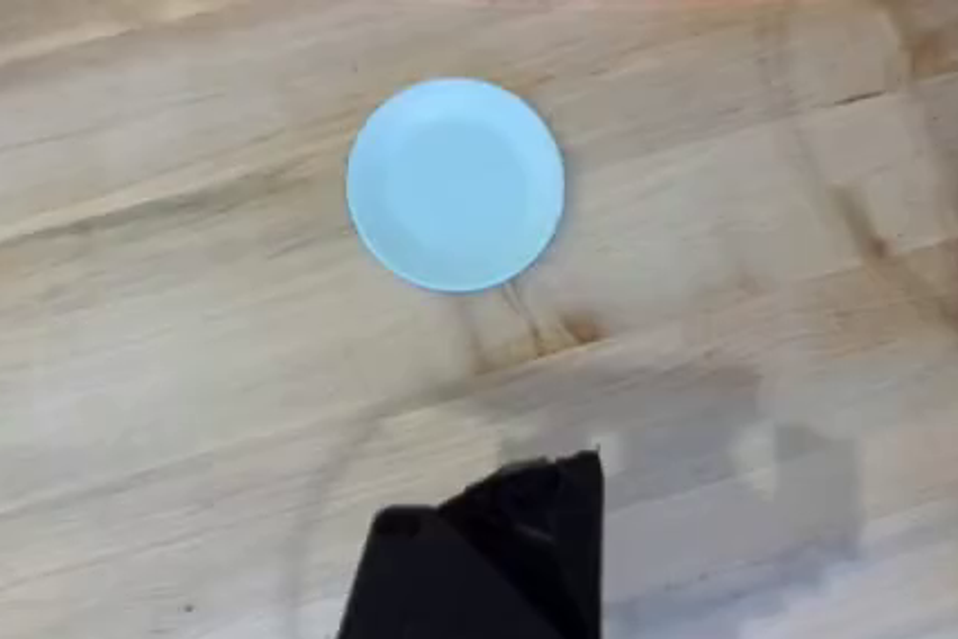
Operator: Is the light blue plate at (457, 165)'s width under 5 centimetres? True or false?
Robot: False
